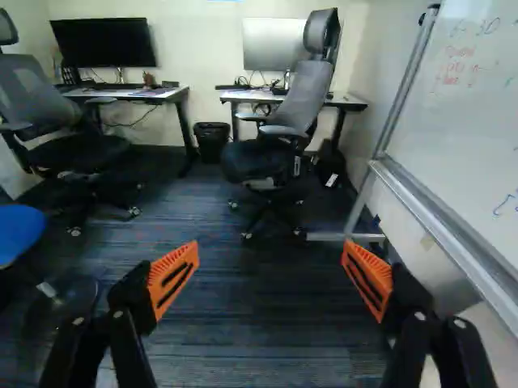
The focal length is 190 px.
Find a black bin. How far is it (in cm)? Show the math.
Location: (211, 135)
Edge pixels: (211, 122), (211, 162)
Apparent size = 162 - 122 = 40 px
Physical size ≈ 43.0 cm
Distance from the camera = focal length · physical size / apparent size = 190 · 43.0 / 40 = 204.2 cm
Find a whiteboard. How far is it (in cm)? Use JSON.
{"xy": [454, 139], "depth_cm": 56.6}
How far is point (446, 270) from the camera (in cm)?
85.6
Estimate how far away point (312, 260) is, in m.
1.237
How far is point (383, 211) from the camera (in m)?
1.342
